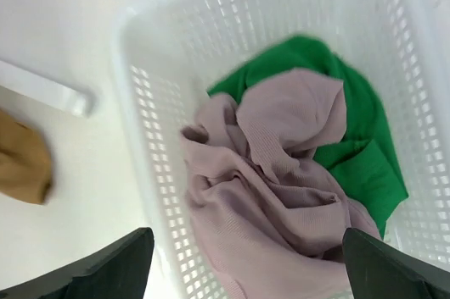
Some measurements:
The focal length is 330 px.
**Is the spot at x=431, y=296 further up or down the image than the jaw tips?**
Down.

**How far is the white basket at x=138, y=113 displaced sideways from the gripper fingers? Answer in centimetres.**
Left by 9.8 centimetres.

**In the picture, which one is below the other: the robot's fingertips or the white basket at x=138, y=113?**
The robot's fingertips.

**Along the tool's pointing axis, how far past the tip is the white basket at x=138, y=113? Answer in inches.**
Around 6.5 inches.

